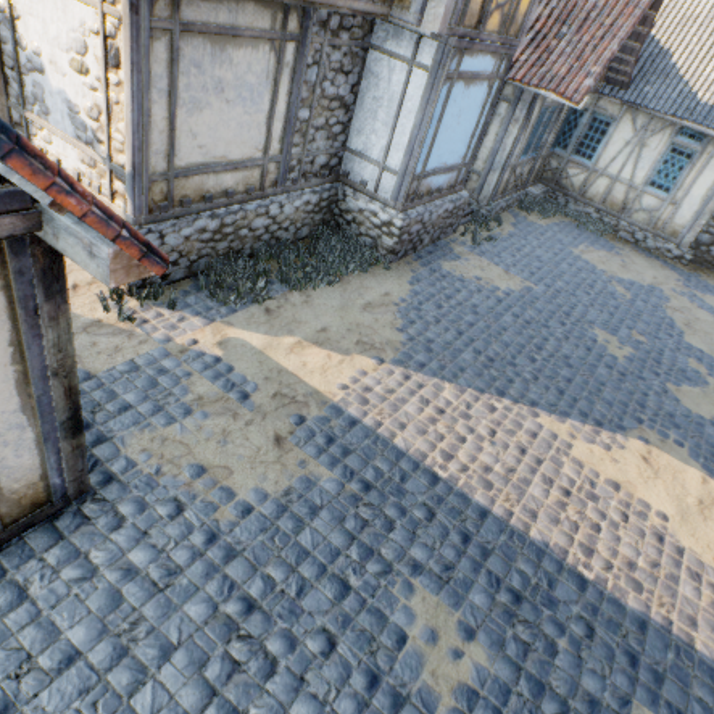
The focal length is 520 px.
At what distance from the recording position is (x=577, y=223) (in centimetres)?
1687

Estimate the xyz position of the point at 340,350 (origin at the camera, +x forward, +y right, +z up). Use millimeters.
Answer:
(8074, -261, 77)

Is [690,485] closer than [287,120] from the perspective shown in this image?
Yes

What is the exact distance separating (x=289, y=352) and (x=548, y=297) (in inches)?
267

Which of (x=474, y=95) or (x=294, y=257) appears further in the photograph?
(x=474, y=95)

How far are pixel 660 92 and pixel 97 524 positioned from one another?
694 inches

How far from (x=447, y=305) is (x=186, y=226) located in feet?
16.4

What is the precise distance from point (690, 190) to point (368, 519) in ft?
50.6

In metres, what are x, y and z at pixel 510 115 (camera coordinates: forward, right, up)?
(13.30, 3.78, 5.95)

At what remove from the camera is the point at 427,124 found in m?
9.67

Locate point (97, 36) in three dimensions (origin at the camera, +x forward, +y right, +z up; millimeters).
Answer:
(6438, -3140, 3844)

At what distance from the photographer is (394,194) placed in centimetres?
1049

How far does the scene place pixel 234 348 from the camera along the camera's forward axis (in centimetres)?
743

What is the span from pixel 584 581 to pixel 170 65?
26.1 feet

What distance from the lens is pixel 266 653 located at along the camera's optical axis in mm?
4277

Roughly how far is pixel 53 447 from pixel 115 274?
2.30 m

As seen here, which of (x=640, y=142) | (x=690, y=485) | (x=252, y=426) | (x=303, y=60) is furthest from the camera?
(x=640, y=142)

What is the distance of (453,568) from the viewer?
546cm

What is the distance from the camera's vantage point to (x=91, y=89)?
22.5 feet

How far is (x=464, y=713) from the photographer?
4316 millimetres

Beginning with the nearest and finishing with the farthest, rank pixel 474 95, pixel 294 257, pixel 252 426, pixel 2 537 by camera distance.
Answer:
1. pixel 2 537
2. pixel 252 426
3. pixel 294 257
4. pixel 474 95

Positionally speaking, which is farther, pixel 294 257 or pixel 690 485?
pixel 294 257

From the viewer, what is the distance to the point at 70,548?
4.55 m
